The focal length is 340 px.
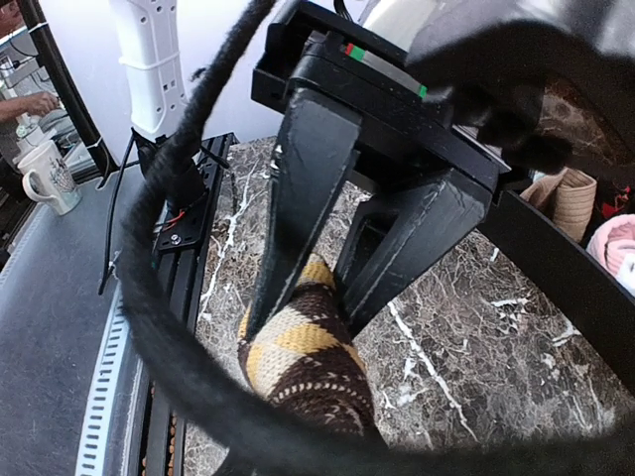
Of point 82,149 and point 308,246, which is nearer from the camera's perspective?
point 308,246

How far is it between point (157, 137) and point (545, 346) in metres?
0.46

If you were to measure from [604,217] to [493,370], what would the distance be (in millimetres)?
208

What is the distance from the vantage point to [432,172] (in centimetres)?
10.3

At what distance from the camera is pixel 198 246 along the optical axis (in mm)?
423

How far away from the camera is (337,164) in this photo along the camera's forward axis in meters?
0.09

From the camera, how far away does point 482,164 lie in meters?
0.10

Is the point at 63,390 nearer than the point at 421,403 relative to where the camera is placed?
No

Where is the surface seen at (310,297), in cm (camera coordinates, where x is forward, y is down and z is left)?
(10.3, 1.8, 0.0)

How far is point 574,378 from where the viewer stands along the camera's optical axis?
0.709 feet

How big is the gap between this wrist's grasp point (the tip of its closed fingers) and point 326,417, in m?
0.04

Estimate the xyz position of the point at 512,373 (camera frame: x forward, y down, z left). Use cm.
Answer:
(23.9, 11.5, -17.4)

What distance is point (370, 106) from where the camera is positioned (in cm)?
8.8

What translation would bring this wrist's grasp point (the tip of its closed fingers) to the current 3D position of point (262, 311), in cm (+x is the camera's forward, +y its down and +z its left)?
(0.6, -3.0, 1.4)

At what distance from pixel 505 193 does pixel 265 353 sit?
29.7cm

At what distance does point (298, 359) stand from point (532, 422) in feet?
0.84

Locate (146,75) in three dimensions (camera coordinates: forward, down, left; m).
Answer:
(0.293, -0.166, 0.165)

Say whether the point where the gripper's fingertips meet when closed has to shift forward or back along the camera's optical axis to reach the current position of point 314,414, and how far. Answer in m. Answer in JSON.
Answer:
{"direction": "back", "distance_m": 0.033}

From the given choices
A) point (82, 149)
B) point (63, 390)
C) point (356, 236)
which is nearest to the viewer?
point (356, 236)

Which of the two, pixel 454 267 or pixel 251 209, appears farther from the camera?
pixel 251 209

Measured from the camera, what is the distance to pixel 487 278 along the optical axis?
31.1 centimetres

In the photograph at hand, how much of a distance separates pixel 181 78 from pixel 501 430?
0.46 meters

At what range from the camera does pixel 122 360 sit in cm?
31.6

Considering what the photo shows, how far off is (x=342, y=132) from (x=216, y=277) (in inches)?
12.83

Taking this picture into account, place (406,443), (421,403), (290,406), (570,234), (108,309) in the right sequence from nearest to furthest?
1. (290,406)
2. (406,443)
3. (421,403)
4. (570,234)
5. (108,309)

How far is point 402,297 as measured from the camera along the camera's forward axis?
0.32 metres

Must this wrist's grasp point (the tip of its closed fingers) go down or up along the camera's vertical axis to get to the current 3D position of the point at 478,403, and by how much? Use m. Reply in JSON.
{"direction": "down", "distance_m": 0.081}
